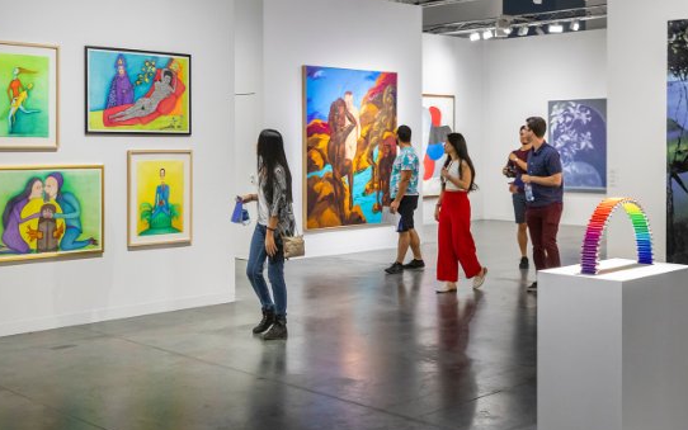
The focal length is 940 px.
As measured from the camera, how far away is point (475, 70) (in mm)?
20450

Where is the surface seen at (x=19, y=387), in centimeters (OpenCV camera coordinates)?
(-222, 118, 645)

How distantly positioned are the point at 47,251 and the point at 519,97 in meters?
13.5

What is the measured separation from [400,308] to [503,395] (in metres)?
3.36

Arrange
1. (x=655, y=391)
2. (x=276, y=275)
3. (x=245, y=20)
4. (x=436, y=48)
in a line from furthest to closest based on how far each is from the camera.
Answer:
(x=436, y=48) → (x=245, y=20) → (x=276, y=275) → (x=655, y=391)

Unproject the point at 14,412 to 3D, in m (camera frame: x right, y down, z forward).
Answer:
(-2.05, 1.23, 5.84)

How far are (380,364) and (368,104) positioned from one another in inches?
324

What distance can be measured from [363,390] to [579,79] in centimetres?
1415

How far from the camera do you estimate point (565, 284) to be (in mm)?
4016

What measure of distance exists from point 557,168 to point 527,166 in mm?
543

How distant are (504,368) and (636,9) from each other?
11.9 ft

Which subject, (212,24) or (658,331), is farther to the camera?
(212,24)

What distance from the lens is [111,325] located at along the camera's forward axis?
8713 mm

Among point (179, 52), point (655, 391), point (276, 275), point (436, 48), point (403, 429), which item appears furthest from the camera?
point (436, 48)

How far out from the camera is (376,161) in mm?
14972

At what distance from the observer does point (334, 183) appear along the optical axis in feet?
47.0

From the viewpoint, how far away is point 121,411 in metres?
5.88

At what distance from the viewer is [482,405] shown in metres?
6.00

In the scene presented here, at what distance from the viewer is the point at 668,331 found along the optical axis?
13.9 feet

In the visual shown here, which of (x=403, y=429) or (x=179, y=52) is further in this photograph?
(x=179, y=52)

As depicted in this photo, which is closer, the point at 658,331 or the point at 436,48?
the point at 658,331

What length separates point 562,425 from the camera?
4.10 metres

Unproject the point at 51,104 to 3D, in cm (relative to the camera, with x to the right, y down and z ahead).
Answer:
(-263, -99, 845)
